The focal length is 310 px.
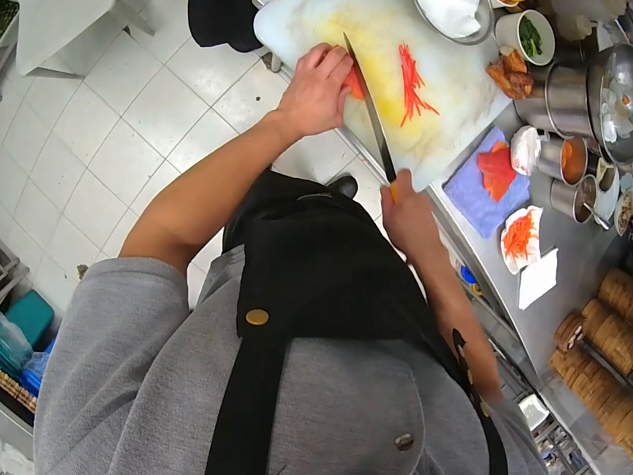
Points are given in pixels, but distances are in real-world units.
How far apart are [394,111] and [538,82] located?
301 millimetres

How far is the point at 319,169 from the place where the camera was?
51.20 inches

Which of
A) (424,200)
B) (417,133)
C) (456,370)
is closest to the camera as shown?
(456,370)

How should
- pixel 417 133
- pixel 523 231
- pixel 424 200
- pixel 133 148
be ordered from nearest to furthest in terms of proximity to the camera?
pixel 424 200, pixel 417 133, pixel 523 231, pixel 133 148

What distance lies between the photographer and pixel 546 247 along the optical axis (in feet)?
2.140

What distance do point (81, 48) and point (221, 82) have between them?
0.630 meters

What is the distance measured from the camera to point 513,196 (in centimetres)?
55.5

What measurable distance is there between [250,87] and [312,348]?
46.34 inches

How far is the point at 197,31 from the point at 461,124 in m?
0.686

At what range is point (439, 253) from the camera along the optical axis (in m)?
0.381

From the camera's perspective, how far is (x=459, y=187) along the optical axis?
20.94 inches

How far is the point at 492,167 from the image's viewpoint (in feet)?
1.662

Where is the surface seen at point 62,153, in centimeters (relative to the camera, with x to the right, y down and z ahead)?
(-120.2, -40.4, 105.4)

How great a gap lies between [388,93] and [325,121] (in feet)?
0.431

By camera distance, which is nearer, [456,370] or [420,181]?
[456,370]

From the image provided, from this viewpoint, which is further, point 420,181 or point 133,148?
point 133,148

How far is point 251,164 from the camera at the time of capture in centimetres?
34.7

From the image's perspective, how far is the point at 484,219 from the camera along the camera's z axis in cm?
55.8

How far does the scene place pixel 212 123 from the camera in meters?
1.144

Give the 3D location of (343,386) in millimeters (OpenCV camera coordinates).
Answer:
(17, 93, 176)

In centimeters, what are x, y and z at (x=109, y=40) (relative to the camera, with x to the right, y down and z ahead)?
(-86.7, -84.1, 88.0)

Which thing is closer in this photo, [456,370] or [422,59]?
[456,370]

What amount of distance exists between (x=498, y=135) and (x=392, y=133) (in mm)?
237
